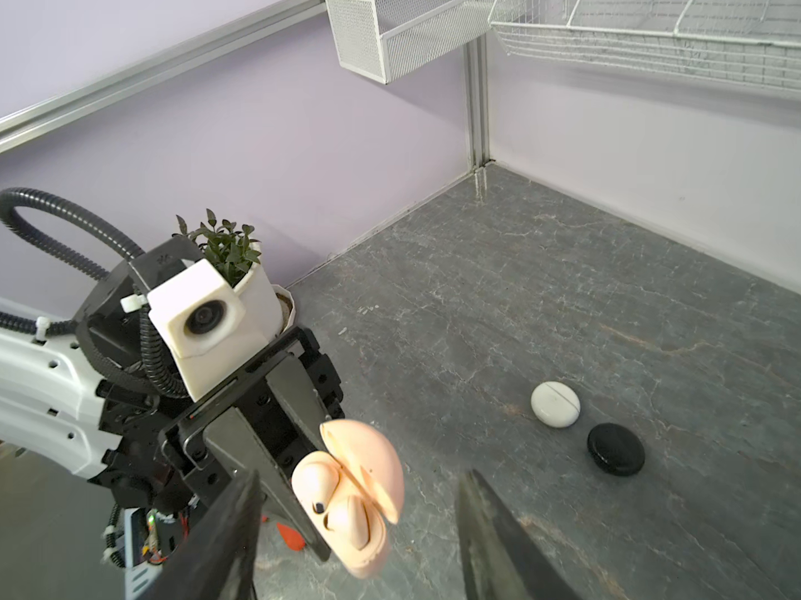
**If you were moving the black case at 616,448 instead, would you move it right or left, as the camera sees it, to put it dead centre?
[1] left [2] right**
[1]

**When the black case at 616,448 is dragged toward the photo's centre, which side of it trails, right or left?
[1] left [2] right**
[2]

